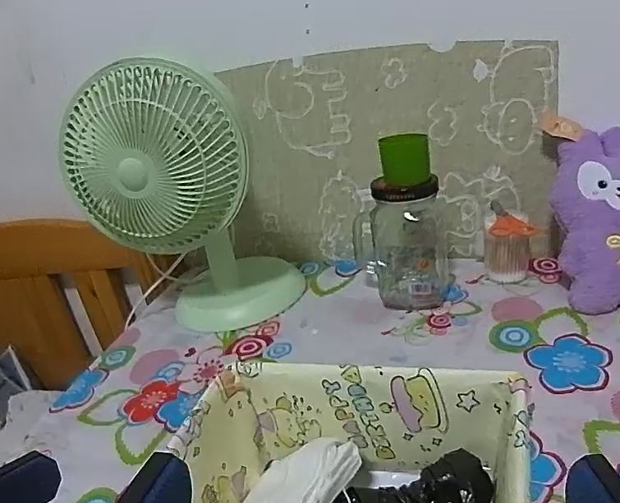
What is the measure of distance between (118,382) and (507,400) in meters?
0.420

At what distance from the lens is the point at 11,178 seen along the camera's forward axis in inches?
33.09

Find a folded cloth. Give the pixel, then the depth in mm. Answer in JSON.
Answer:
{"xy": [300, 490], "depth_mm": 262}

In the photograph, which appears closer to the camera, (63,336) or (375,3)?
(375,3)

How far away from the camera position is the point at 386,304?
1.845 feet

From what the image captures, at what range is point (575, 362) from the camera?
16.04 inches

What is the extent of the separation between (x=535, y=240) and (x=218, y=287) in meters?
0.414

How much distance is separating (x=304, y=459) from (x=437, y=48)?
1.604ft

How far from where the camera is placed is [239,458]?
1.051 feet

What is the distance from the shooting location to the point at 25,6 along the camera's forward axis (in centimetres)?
69.0

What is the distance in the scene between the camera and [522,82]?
0.546m

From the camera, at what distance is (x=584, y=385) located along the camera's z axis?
37.8 cm

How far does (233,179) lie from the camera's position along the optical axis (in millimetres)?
494

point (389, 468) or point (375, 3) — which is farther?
point (375, 3)

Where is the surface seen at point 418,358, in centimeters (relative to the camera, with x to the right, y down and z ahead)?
(10.3, 10.1, 46.6)

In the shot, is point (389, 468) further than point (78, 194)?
No

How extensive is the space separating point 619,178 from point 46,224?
87.3cm

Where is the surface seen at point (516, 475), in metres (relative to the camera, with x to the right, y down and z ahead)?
(0.094, 0.103, 0.203)
